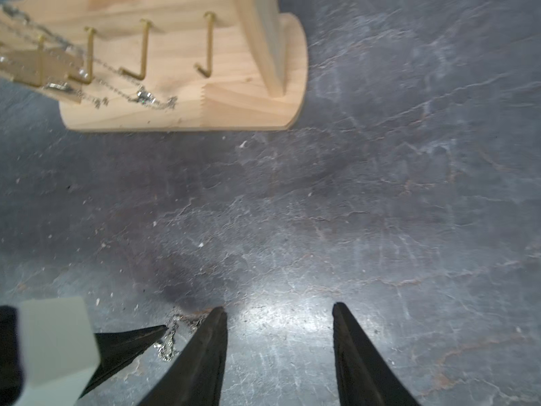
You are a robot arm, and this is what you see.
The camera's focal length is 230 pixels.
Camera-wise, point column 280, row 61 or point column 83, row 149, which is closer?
point column 280, row 61

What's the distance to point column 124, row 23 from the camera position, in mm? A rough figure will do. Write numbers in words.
one hundred thirty-seven millimetres

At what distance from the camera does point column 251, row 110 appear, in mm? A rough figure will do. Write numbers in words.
one hundred ninety-six millimetres

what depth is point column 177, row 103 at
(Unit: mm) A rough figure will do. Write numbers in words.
two hundred thirteen millimetres

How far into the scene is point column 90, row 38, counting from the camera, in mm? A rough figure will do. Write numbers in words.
one hundred forty-four millimetres

